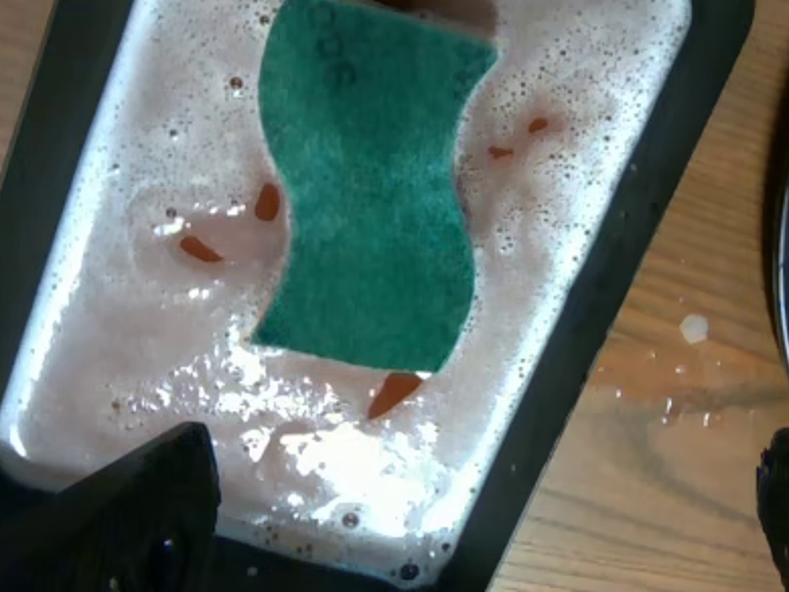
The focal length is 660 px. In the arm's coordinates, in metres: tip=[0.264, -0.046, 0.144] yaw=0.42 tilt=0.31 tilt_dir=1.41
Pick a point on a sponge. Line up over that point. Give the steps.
Sponge: at (368, 185)
Where the gripper would land: (419, 258)
Gap right in the picture ≈ -0.015 m
Gap up in the picture ≈ 0.024 m
Picture right, in the arm's axes = (cos(yaw), sin(yaw)) = (cos(0.42), sin(0.42)) = (0.913, 0.408)
Picture up, in the arm's axes = (-sin(yaw), cos(yaw)) = (-0.408, 0.913)
Move = gap right × picture right + gap up × picture up = -0.015 × (0.913, 0.408) + 0.024 × (-0.408, 0.913) = (-0.023, 0.016) m
Goal = tip + move = (0.264, -0.046) + (-0.023, 0.016) = (0.241, -0.030) m
Length of the move = √((-0.023)² + 0.016²) = 0.028 m
Lined up already (within 0.02 m)? 0.028 ≥ 0.02, so no
